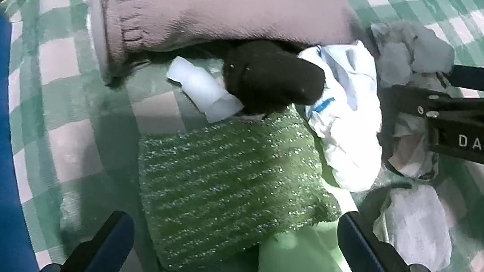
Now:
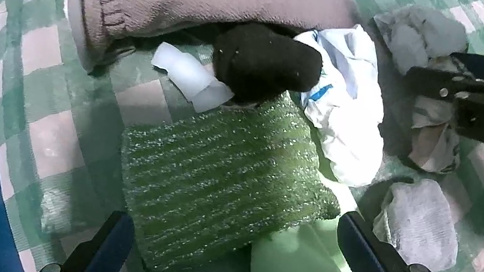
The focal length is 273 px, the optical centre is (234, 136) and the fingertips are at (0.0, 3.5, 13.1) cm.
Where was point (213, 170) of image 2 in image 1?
[225, 176]
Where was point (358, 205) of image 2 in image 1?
[359, 208]
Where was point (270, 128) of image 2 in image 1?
[277, 138]
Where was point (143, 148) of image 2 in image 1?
[159, 155]
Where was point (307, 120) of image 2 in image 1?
[311, 130]
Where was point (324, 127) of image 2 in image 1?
[326, 137]
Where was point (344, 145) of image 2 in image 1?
[345, 154]
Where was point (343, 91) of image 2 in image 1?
[344, 104]
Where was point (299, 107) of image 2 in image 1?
[304, 118]
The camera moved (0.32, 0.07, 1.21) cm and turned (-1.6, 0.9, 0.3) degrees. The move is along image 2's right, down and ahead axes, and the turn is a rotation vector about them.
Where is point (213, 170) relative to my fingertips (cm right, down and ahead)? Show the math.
Same point in image 1: (225, 176)
Lens distortion: small
With the camera's turn undone = (225, 176) rotated by (1.6, -0.9, -0.3) degrees = (221, 168)
Disparity in x = 221 - 213 = 8 px, too small to triangulate
Depth by eye ≈ 13.6 cm
Right of the camera = (x - centre x) × depth / focal length = (213 - 234) × 13.6 / 273 = -1.0 cm
Down from the camera = (y - centre y) × depth / focal length = (170 - 136) × 13.6 / 273 = 1.7 cm
Offset = (right, down, depth) - fingertips = (-1.0, 1.7, 13.6) - (0.0, 3.5, 13.1) = (-1.0, -1.8, 0.5) cm
Would the fingertips close on that exact spot? maybe
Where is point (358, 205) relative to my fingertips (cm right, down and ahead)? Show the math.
Same point in image 1: (359, 208)
Lens distortion: too large to triangulate
Depth by eye ≈ 15.6 cm
Right of the camera ≈ 7.8 cm
Down from the camera ≈ 4.3 cm
Offset = (right, down, depth) - fingertips = (7.8, 4.3, 15.6) - (0.0, 3.5, 13.1) = (7.8, 0.8, 2.5) cm
Would the fingertips close on that exact spot? no
